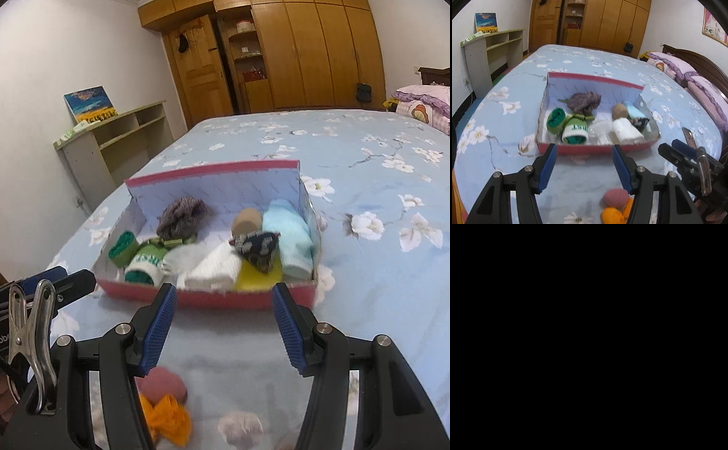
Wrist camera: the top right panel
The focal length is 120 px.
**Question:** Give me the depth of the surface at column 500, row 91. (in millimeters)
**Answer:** 305mm.

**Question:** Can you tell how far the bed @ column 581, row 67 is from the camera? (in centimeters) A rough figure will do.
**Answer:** 59cm.

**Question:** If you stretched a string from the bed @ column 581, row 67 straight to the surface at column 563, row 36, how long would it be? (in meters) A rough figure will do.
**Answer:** 2.73m.

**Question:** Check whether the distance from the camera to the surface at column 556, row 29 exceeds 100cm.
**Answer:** Yes.

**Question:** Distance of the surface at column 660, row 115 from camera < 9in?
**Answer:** No.

